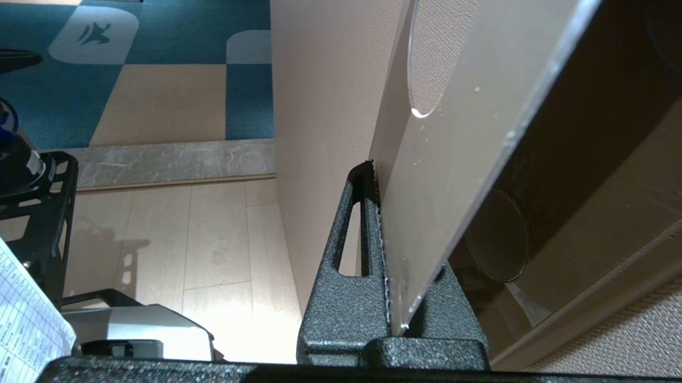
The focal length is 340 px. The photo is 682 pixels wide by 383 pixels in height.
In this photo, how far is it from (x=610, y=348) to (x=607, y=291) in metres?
0.029

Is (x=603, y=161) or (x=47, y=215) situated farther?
(x=47, y=215)

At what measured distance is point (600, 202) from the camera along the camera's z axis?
0.085 metres

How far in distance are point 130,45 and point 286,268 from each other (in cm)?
178.6

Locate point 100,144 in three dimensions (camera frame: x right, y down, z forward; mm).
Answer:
(-1001, -203, 1422)

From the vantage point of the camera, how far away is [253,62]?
6.678 feet

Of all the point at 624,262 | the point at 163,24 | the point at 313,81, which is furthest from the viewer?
the point at 163,24

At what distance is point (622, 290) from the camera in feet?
0.289

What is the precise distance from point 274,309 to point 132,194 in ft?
2.311

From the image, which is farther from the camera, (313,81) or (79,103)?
(79,103)

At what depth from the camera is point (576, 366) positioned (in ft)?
0.384

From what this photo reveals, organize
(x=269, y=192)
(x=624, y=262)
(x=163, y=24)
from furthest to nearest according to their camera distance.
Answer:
(x=163, y=24) > (x=269, y=192) > (x=624, y=262)

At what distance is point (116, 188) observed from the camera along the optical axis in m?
1.262

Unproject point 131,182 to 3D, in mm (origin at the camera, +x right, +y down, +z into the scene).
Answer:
(-785, -41, 1284)

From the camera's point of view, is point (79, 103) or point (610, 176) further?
point (79, 103)

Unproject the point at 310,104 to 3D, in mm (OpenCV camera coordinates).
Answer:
(-46, -132, 510)

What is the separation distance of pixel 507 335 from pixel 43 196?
70.1cm

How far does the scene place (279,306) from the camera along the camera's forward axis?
102.7cm

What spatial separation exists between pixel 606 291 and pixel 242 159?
1435mm

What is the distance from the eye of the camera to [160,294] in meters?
1.024

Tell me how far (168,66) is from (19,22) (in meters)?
1.034

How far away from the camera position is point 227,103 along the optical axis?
67.55 inches

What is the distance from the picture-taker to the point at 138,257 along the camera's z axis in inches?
43.24
